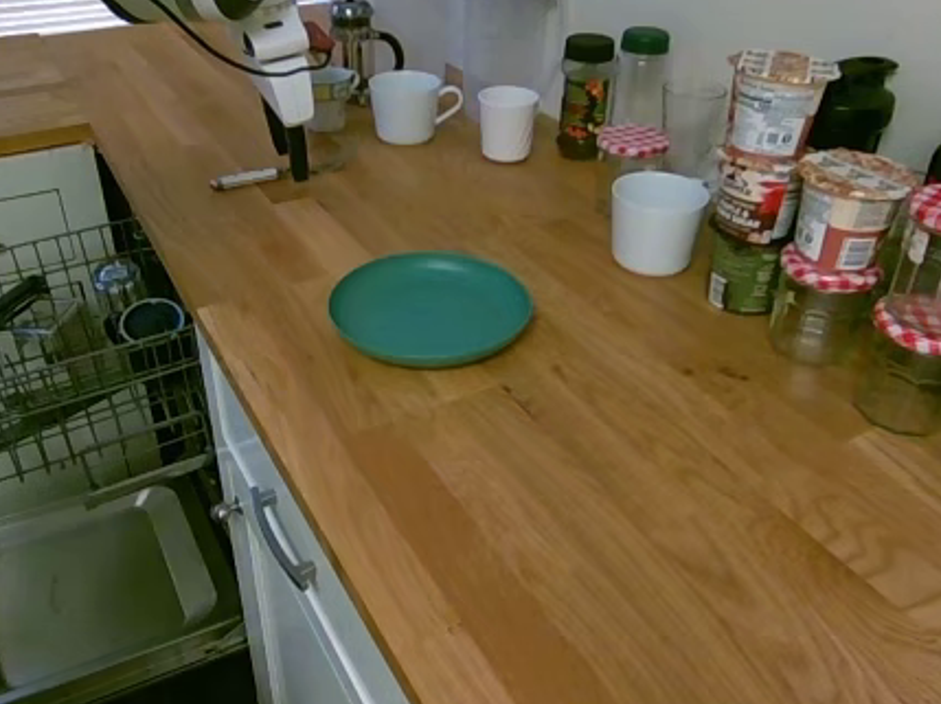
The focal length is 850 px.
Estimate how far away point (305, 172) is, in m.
1.085
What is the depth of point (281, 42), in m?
0.947
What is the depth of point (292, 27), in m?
0.962
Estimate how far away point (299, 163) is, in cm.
107.2
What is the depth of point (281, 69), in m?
0.958
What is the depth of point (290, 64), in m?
0.961
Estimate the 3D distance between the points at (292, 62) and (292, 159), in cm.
13.7
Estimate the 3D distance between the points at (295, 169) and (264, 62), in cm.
15.5
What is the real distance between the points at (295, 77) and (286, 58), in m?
0.024
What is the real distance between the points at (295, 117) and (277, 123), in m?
0.154
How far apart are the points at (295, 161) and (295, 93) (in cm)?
11.4
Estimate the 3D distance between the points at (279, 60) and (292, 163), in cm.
14.4
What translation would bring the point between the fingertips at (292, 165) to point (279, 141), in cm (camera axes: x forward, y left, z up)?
1.7, 2.0, 3.6
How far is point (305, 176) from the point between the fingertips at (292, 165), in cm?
4.8
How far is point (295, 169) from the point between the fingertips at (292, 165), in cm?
5.4
